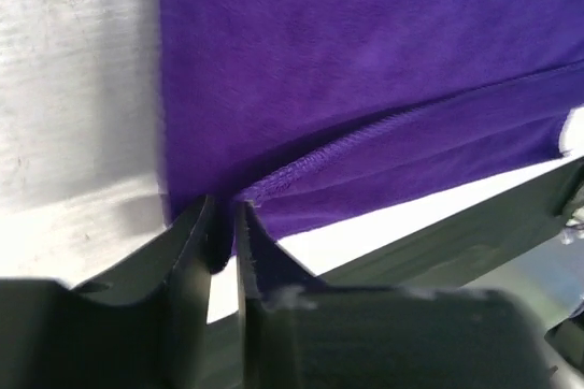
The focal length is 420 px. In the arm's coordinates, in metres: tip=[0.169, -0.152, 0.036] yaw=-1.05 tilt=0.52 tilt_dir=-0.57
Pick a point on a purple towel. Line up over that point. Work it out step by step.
Purple towel: pixel (372, 53)
Spot straight below the gripper: (196, 168)
Offset right in the image ≈ 0.079 m
Offset up in the image ≈ 0.033 m
Image right, in the arm's axes = (cos(yaw), sin(yaw)) = (cos(-1.05), sin(-1.05)) = (0.498, -0.867)
Image up, in the arm's axes = (-sin(yaw), cos(yaw)) = (0.867, 0.498)
Move = offset right * image right + offset up * image up = 0.079 * (0.498, -0.867) + 0.033 * (0.867, 0.498) = (0.068, -0.052) m
New position = tip + move = (0.169, -0.152) + (0.068, -0.052) = (0.237, -0.204) m
Distance to move = sqrt(0.068^2 + (-0.052)^2) = 0.086 m
Lined up before the move (within 0.02 m)? 0.086 >= 0.02, so no
